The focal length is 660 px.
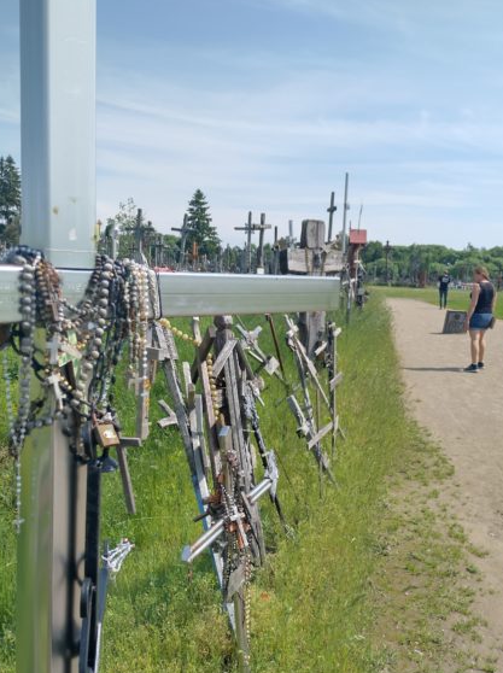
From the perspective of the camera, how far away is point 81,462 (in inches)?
53.3

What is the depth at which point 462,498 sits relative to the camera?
643 centimetres

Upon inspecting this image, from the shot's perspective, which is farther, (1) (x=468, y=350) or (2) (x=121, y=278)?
(1) (x=468, y=350)

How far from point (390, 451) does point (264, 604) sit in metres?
3.80

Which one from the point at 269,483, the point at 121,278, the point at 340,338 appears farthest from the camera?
the point at 340,338

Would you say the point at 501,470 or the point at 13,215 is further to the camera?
the point at 501,470

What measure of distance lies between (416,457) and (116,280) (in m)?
6.89

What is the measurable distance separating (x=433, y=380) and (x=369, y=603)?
7.97 meters

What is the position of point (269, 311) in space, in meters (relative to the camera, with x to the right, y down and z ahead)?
(0.04, -0.06, 1.54)

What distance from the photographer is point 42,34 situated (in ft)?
3.79

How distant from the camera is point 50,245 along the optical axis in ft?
3.94

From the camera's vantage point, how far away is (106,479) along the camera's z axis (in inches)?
231

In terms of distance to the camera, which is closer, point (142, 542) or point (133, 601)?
point (133, 601)

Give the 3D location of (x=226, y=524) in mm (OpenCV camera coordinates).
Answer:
(-105, 780, 2730)

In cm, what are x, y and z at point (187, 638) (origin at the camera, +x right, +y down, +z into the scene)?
(-33, 157, 341)

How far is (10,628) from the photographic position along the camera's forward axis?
3575 mm

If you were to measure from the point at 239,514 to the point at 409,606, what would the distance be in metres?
2.32

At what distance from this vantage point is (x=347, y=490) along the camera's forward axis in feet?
17.7

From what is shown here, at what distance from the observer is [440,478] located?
22.7ft

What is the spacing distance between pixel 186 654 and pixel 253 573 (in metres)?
0.88

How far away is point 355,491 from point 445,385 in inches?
263

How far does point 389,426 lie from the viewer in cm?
780

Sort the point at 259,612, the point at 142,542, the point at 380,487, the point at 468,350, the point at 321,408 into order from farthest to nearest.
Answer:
the point at 468,350
the point at 321,408
the point at 380,487
the point at 142,542
the point at 259,612
